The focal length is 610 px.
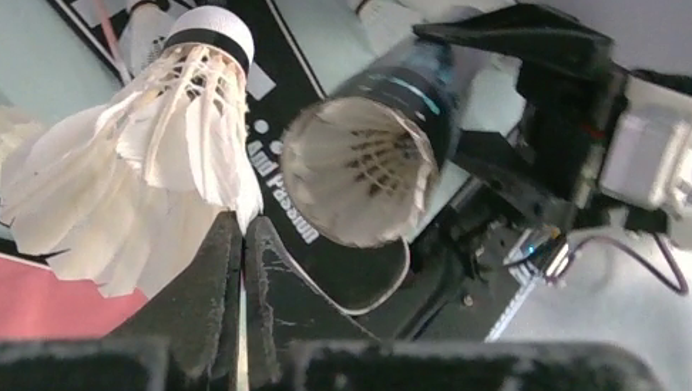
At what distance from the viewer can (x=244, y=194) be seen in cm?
13.9

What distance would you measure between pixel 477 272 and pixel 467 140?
0.27 m

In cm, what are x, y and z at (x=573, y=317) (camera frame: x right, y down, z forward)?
(25.1, 13.6, 74.5)

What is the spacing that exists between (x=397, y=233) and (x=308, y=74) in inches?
14.56

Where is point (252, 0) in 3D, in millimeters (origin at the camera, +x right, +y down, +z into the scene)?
(-92, -192, 585)

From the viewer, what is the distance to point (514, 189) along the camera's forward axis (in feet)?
1.27

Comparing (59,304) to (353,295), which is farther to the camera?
(353,295)

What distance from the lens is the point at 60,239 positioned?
14.2cm

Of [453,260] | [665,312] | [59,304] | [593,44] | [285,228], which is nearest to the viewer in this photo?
[593,44]

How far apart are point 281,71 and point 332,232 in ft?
1.15

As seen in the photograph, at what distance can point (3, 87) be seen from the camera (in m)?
0.47

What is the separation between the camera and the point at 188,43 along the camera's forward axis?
0.523 ft

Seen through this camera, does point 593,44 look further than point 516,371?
Yes

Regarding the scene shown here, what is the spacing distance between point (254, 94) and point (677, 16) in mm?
561

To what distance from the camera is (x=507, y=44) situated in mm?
368

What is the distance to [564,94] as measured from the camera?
1.257 ft

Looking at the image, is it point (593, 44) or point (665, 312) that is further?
point (665, 312)

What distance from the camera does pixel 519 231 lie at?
714 mm

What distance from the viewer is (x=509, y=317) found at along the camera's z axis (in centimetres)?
69.2

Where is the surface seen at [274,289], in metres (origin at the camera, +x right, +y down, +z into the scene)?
(-0.011, 0.014, 0.094)

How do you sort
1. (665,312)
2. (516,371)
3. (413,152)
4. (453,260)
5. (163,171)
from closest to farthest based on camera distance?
(516,371) < (163,171) < (413,152) < (453,260) < (665,312)

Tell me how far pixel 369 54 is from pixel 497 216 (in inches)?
8.80

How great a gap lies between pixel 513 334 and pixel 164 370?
0.69 metres
